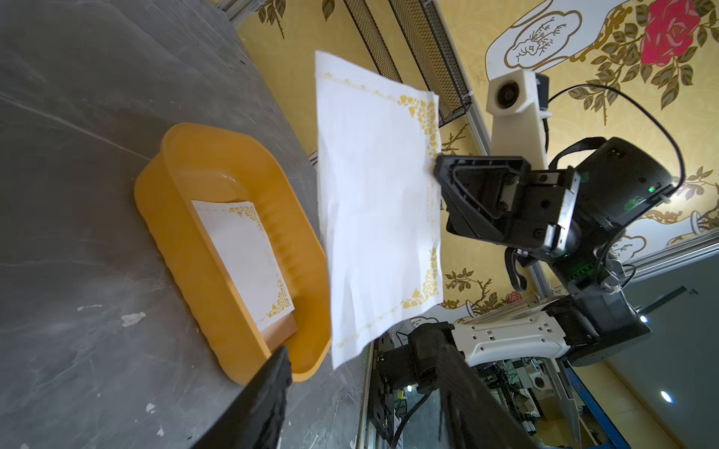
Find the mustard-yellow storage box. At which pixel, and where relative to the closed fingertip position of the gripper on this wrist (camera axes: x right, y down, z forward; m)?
[186, 249], offset (-0.139, -0.027, 0.104)

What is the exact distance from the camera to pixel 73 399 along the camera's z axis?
14.3cm

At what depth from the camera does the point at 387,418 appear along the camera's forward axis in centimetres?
41.1

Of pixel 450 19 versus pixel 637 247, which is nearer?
pixel 450 19

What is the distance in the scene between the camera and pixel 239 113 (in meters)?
0.429

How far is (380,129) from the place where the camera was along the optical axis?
142mm

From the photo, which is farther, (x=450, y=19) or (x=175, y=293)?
(x=450, y=19)

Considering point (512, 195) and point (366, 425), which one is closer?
point (512, 195)

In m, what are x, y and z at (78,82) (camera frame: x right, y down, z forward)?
(-0.248, -0.111, 0.219)

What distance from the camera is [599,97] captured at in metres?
0.578

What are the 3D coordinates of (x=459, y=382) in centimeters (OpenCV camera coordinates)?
(2.9, 4.6, 7.5)

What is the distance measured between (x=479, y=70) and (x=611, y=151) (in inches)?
18.69

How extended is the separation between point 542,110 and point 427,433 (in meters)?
0.628

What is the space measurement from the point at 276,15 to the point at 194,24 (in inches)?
9.84

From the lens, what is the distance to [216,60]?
0.435 metres

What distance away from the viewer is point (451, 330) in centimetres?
43.6

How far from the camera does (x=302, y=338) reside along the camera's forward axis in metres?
0.291

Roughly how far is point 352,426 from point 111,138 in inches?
16.37
